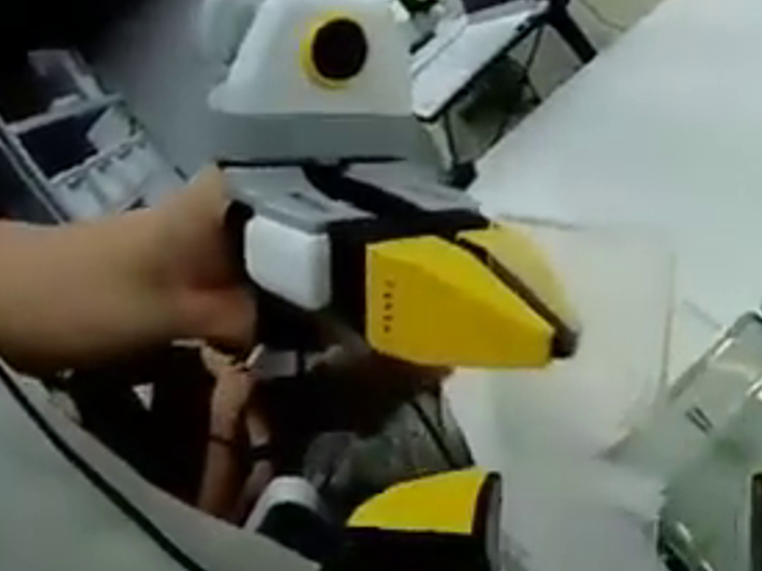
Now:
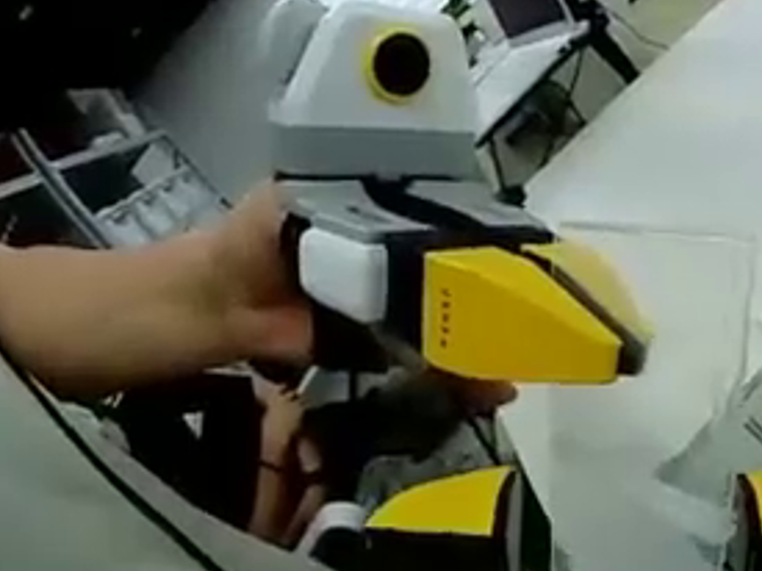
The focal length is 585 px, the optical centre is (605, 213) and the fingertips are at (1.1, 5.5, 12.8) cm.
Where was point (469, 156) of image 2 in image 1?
[415, 136]
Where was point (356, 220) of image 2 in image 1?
[298, 207]
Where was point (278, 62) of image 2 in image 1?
[218, 47]
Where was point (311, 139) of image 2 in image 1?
[252, 126]
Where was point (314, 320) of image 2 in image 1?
[259, 304]
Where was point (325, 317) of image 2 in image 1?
[270, 302]
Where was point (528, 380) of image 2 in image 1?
[468, 365]
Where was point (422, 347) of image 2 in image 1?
[366, 333]
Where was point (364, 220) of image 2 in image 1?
[306, 207]
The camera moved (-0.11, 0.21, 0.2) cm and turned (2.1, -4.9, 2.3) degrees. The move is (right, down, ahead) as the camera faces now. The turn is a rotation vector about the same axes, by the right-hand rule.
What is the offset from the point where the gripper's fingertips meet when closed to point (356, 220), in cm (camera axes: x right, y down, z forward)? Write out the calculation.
Same point in image 1: (298, 207)
Lens distortion: too large to triangulate
Depth ≈ 14.8 cm
Right of the camera ≈ -6.8 cm
Down from the camera ≈ 0.2 cm
Offset = (right, down, depth) - fingertips = (-6.8, 0.2, 14.8) - (1.1, 5.5, 12.8) = (-7.9, -5.3, 2.0) cm
Would the fingertips close on that exact spot? no
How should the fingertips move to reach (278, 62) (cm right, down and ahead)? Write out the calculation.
Same point in image 1: (218, 47)
Lens distortion: too large to triangulate
Depth ≈ 17.9 cm
Right of the camera ≈ -11.6 cm
Down from the camera ≈ -5.4 cm
Offset = (right, down, depth) - fingertips = (-11.6, -5.4, 17.9) - (1.1, 5.5, 12.8) = (-12.7, -10.9, 5.1) cm
Would the fingertips close on that exact spot? no
